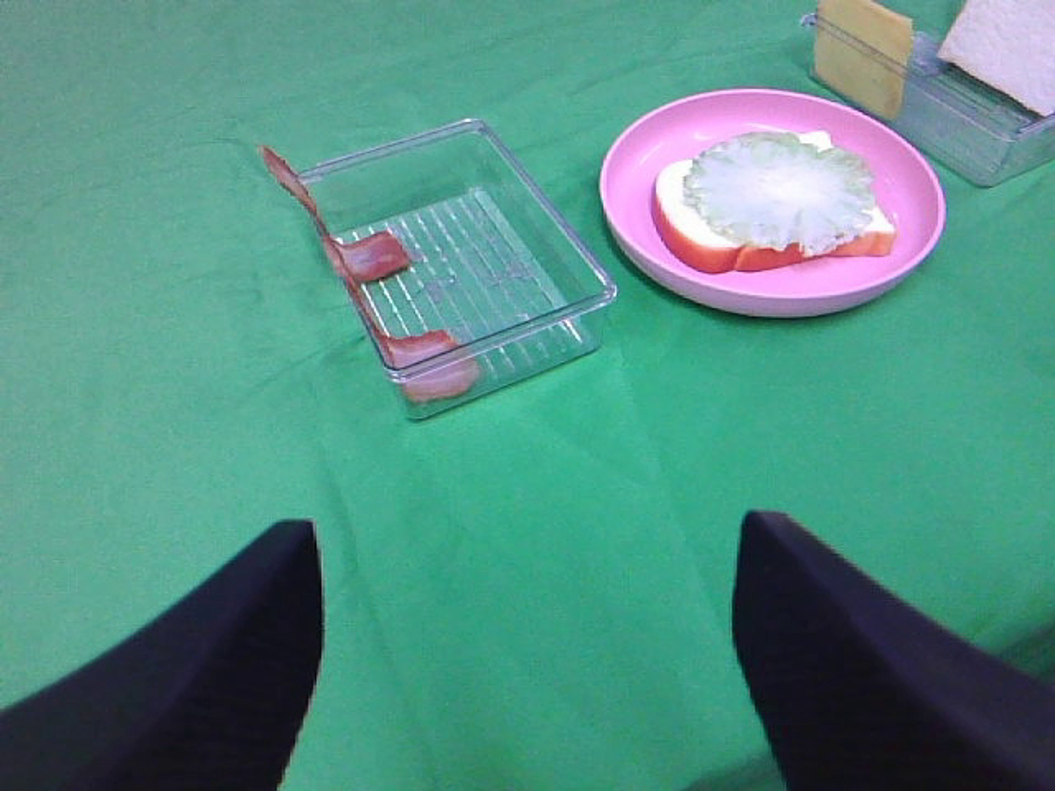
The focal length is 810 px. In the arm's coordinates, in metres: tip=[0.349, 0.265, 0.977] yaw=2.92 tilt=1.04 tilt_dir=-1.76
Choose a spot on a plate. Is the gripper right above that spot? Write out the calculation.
Plate: pixel (826, 284)
Going straight down, the gripper lands: below the picture
Offset right in the picture ≈ 0.174 m
Offset up in the picture ≈ 0.292 m
Picture right, in the arm's axes = (cos(yaw), sin(yaw)) = (cos(2.92), sin(2.92)) = (-0.976, 0.220)
Picture up, in the arm's axes = (-sin(yaw), cos(yaw)) = (-0.220, -0.976)
Move = offset right · picture right + offset up · picture up = 0.174 · (-0.976, 0.220) + 0.292 · (-0.220, -0.976) = (-0.234, -0.247) m
Goal = tip + move = (0.349, 0.265) + (-0.234, -0.247) = (0.115, 0.018) m
Length of the move = √((-0.234)² + (-0.247)²) = 0.340 m
Lined up (within 0.02 m)? 0.340 ≥ 0.02, so no
